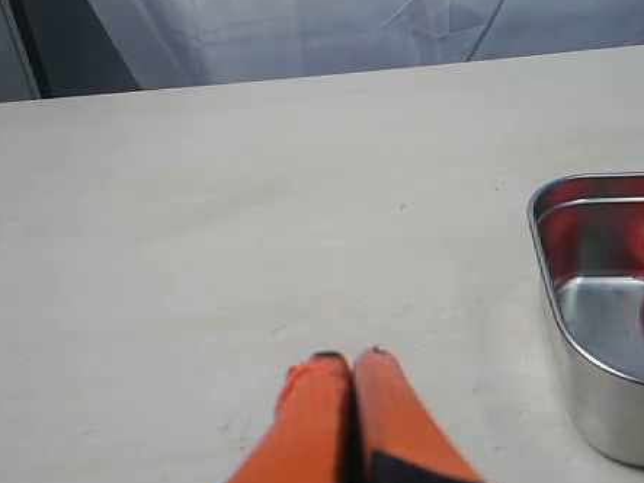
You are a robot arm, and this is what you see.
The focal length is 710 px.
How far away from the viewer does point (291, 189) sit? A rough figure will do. It's about 516 mm away.
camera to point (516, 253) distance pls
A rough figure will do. Somewhere near 434 mm.
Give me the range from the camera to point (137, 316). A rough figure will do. It's roughly 418 mm from the lens.
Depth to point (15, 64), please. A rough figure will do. It's 1047 mm away.
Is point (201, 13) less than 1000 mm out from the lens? yes
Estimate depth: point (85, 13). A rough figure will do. Close to 820 mm.
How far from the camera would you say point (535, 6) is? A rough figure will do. Somewhere near 737 mm.
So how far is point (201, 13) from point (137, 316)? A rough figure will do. Roughly 429 mm in a straight line.
